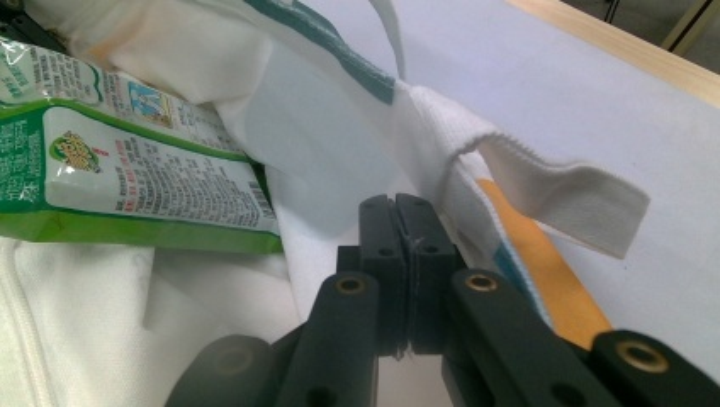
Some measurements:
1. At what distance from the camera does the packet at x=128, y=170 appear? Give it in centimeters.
14.8
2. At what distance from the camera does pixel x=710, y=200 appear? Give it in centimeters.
21.5
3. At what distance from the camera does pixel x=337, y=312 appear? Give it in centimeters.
6.4
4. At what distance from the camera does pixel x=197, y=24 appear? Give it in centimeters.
20.4
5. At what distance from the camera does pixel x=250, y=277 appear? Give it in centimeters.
18.9
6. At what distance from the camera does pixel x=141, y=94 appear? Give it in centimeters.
18.9
